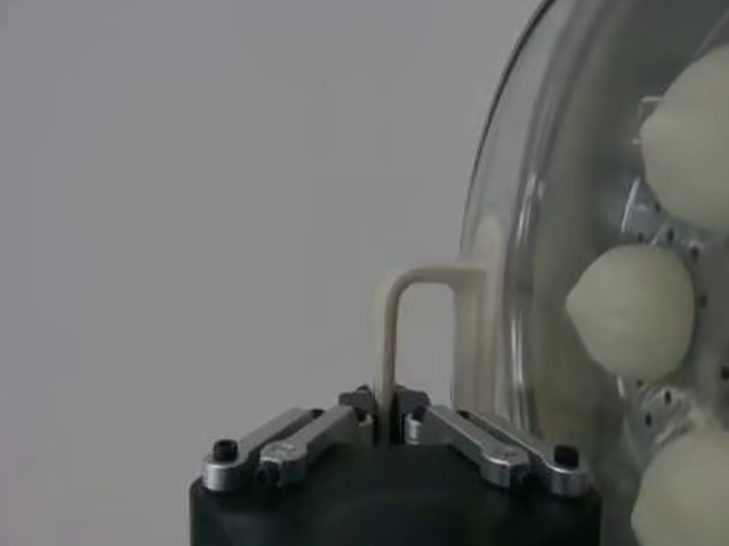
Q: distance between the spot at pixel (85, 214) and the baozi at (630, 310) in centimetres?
about 46.4cm

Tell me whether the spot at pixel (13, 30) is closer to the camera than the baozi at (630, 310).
nope

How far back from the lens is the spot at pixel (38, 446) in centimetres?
about 50.6cm

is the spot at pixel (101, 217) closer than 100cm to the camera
yep

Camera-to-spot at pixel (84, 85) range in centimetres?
about 47.8cm

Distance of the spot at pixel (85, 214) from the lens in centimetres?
about 48.7cm

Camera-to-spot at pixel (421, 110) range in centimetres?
about 47.1cm

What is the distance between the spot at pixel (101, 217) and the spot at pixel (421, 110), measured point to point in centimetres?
about 31.6cm

